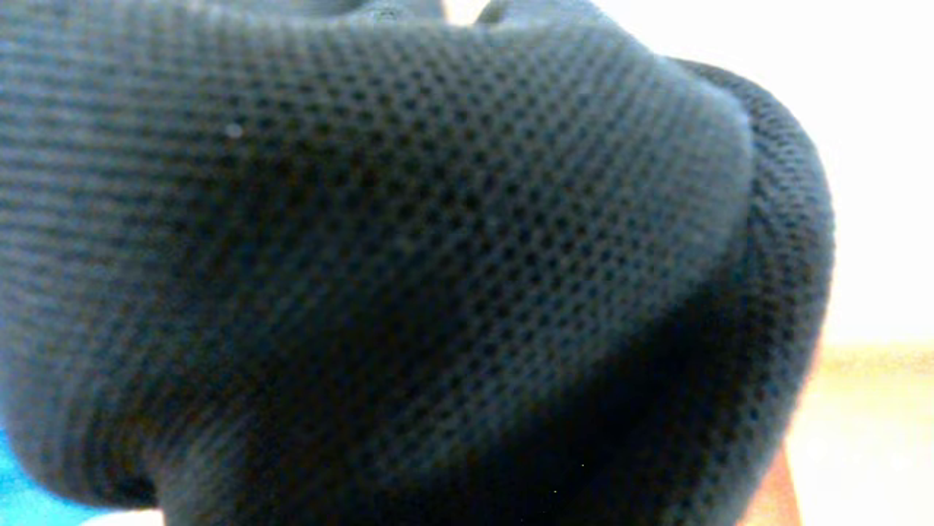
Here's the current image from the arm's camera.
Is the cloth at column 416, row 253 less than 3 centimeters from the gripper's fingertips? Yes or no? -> no
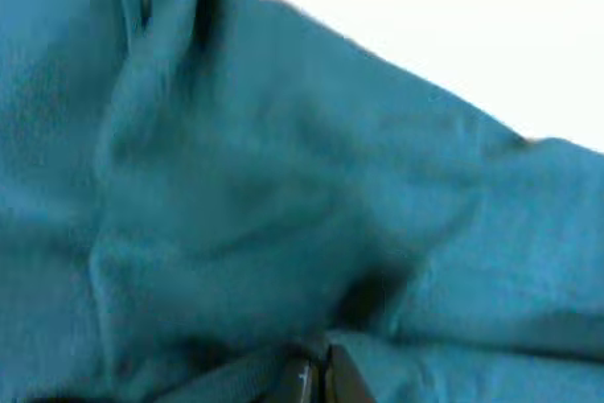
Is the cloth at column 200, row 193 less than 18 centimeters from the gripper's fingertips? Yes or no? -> yes
